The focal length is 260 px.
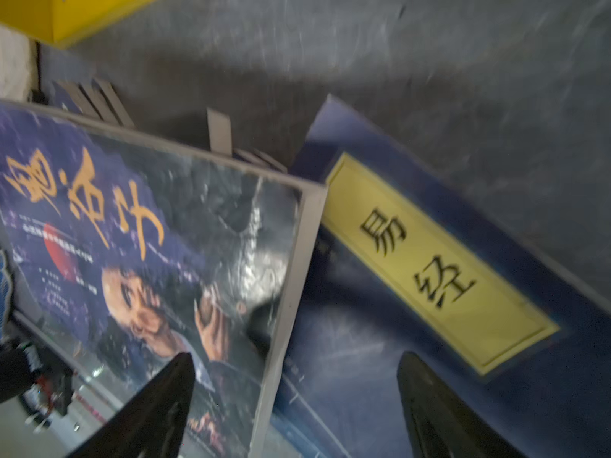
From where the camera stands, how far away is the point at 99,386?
0.317m

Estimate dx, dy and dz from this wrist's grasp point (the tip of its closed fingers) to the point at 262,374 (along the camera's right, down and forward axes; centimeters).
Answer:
(-1.3, 1.1, 1.5)

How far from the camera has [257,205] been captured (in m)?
0.095

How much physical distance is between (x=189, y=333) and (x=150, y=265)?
0.038 meters

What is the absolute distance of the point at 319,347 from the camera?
12.9 centimetres

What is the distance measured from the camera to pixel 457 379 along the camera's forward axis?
0.340 feet

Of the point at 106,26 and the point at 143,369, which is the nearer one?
the point at 143,369

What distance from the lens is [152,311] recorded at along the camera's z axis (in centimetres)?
13.5

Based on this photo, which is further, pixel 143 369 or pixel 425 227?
pixel 143 369

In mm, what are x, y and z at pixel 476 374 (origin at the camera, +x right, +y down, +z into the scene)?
(63, 51, 100)

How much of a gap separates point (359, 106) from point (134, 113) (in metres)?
0.218

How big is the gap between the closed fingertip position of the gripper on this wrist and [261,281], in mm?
31

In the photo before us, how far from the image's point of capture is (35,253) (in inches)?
6.77

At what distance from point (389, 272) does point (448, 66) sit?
0.102m

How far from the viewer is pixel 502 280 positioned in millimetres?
92

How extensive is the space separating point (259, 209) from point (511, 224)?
11.9cm

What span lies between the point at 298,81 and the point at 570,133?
0.455 feet

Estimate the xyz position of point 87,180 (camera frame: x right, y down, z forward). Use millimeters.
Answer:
(-114, -24, 128)

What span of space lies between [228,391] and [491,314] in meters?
0.114

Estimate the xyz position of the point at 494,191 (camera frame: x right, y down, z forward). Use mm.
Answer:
(91, -17, 127)

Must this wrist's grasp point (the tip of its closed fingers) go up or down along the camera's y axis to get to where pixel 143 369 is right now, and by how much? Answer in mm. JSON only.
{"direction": "down", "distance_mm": 31}

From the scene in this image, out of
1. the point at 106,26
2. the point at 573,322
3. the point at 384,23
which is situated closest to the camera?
the point at 573,322

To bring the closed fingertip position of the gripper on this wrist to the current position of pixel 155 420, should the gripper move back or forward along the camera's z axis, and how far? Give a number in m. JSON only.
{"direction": "back", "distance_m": 0.024}

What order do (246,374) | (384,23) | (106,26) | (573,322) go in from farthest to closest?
1. (106,26)
2. (384,23)
3. (246,374)
4. (573,322)

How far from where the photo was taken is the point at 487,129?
0.126 meters

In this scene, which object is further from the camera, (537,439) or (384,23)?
(384,23)

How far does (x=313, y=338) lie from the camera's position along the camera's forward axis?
130 millimetres
